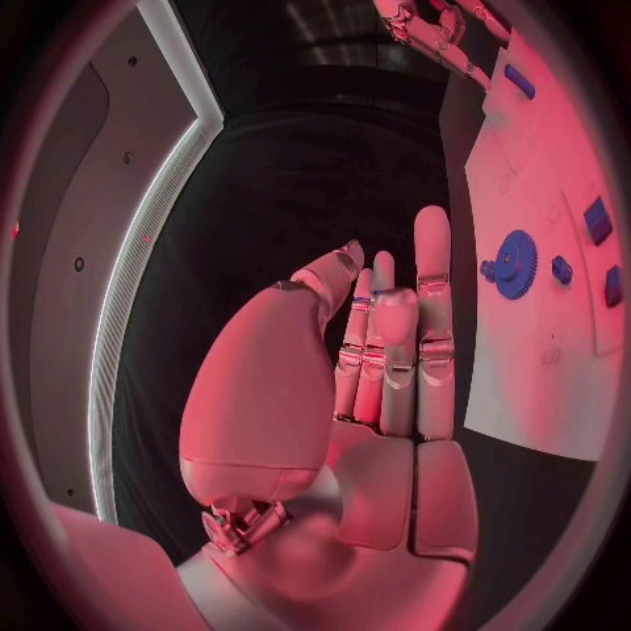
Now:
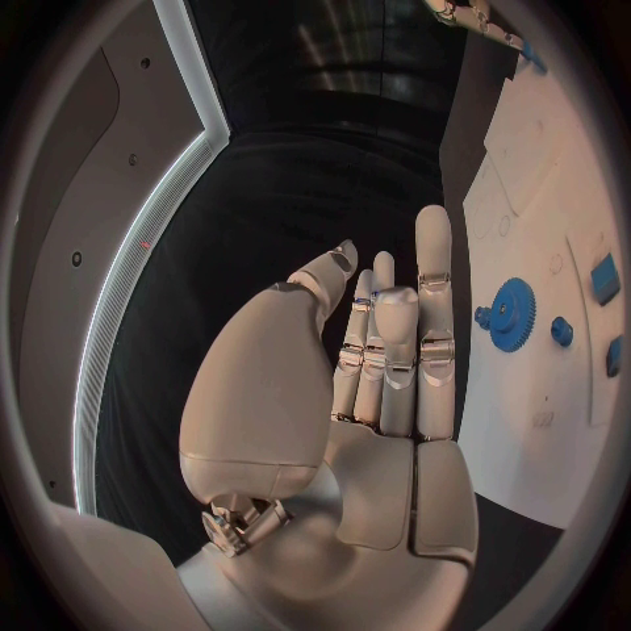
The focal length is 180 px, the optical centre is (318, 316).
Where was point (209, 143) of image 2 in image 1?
[203, 130]
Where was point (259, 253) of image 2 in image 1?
[262, 232]
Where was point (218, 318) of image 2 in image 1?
[226, 300]
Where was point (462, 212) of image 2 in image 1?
[464, 175]
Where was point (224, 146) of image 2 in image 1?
[218, 131]
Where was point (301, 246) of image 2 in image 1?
[304, 221]
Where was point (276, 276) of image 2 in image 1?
[281, 253]
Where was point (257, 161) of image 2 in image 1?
[253, 142]
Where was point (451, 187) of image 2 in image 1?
[452, 153]
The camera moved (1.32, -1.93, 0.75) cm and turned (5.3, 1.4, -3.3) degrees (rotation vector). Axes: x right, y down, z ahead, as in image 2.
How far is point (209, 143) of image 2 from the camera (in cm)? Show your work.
Match in image 1: (203, 130)
Lens distortion: too large to triangulate
Estimated depth ≈ 107.4 cm
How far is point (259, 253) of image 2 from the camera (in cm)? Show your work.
Match in image 1: (262, 232)
Lens distortion: too large to triangulate
Estimated depth ≈ 77.3 cm
